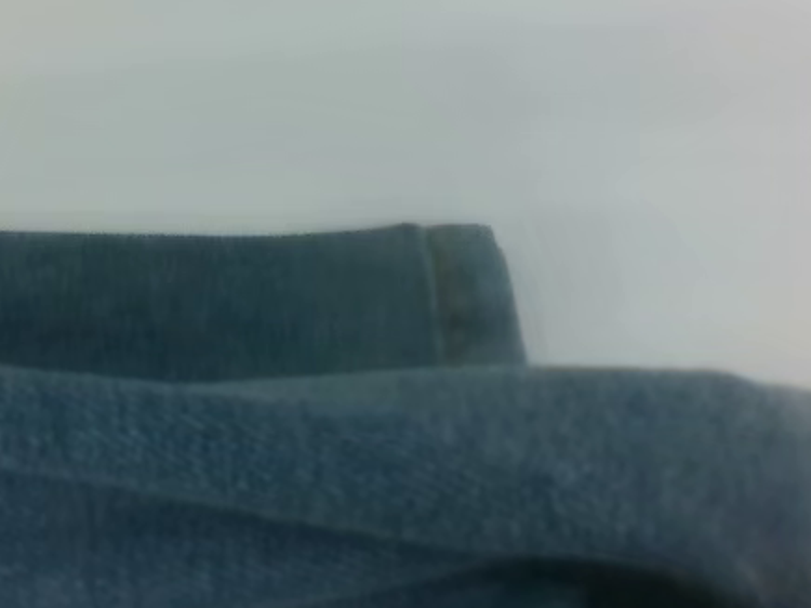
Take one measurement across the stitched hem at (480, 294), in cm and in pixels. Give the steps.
Real size ≈ 1.8 cm
Endpoints: (436, 301), (509, 290)
Size in pixels = sqrt((509 - 436)^2 + (301 - 290)^2) = 74 px
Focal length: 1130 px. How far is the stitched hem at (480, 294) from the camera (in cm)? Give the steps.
Depth = focal length * real size / size in pixels = 1130 * 1.8 / 74 = 27.5 cm
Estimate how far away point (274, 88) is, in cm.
30.6
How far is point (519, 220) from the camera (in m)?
0.28
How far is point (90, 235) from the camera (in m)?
0.29
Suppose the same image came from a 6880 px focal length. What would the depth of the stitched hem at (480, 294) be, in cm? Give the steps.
Depth = focal length * real size / size in pixels = 6880 * 1.8 / 74 = 167.4 cm
